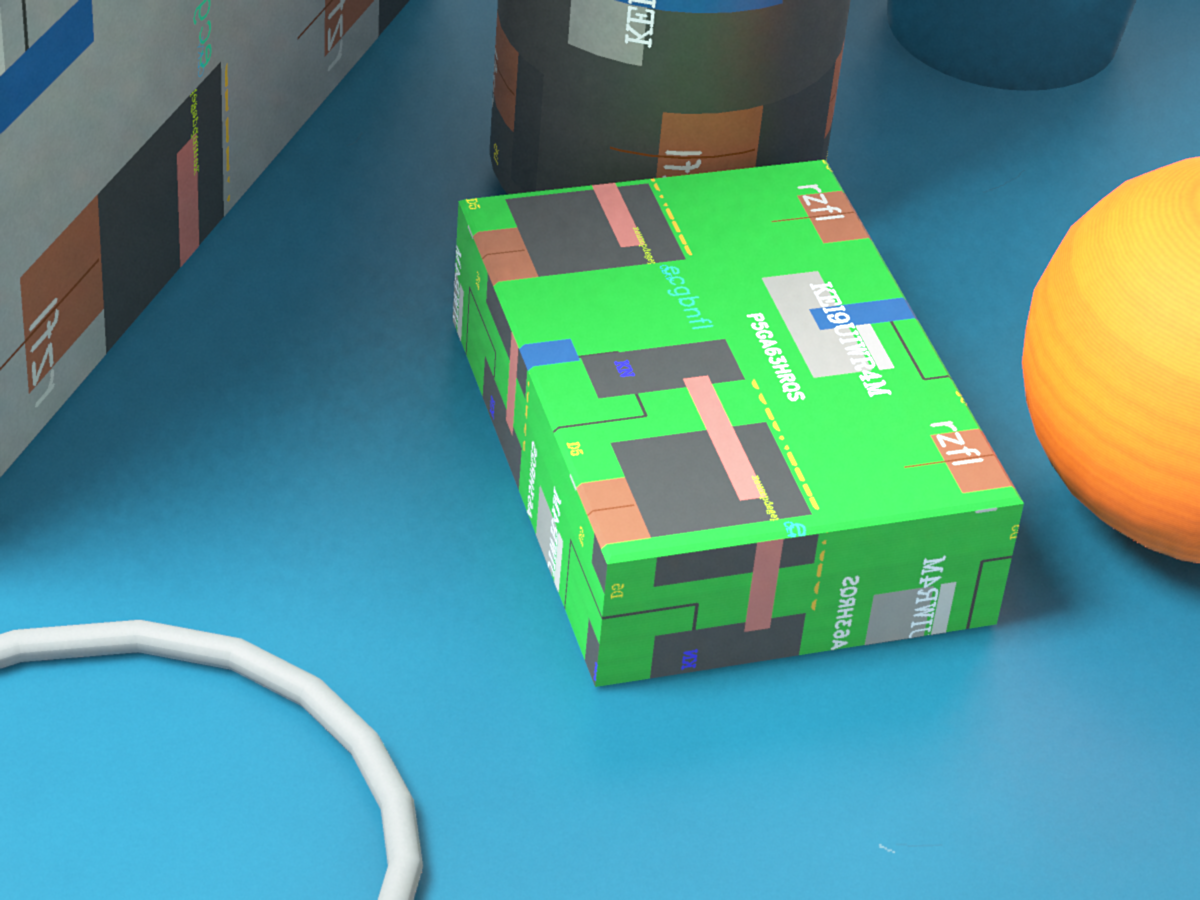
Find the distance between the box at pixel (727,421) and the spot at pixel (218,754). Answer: About 3.7in
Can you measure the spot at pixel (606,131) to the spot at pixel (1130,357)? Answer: About 4.3in
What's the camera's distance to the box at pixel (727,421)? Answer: About 17.4in
